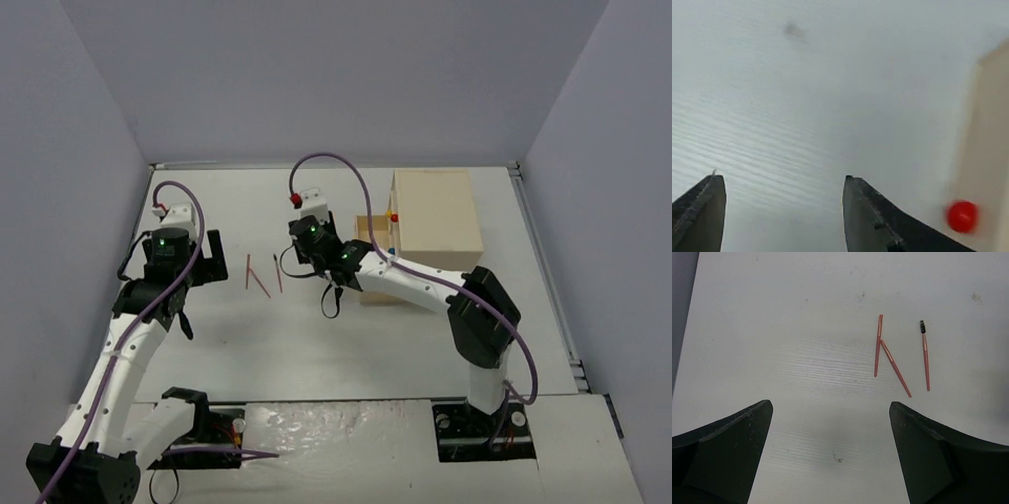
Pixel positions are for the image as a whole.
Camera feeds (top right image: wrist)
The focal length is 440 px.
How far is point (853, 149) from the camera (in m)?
0.29
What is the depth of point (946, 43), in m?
0.31
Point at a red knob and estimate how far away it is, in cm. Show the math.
Position in the image: (962, 216)
Edge pixels: (946, 216), (979, 216)
Apparent size = 979 − 946 = 33 px
Real size ≈ 1.8 cm
Distance from the camera = focal length × real size ÷ apparent size = 440 × 1.8 ÷ 33 = 24.0 cm
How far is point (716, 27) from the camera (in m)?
0.30
